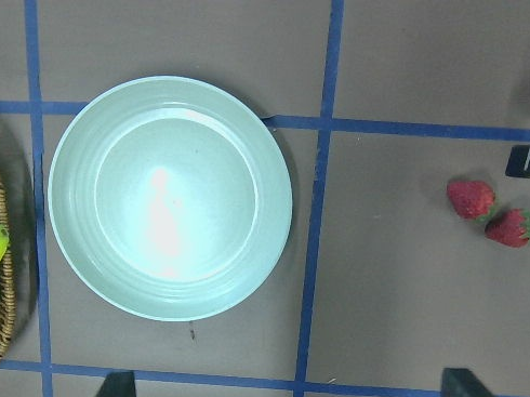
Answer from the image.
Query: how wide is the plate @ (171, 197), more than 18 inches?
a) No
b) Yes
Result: a
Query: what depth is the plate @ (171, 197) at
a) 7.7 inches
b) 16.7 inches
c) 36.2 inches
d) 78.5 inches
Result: b
